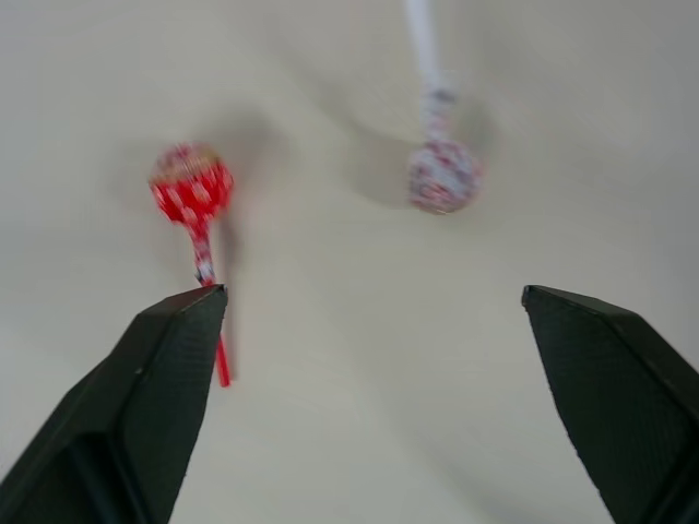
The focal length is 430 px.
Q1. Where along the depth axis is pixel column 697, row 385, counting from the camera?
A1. About 6.1 cm.

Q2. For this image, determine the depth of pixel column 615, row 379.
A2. About 7.1 cm.

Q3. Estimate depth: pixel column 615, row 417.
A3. About 7.1 cm.

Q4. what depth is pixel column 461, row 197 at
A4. About 16.1 cm.

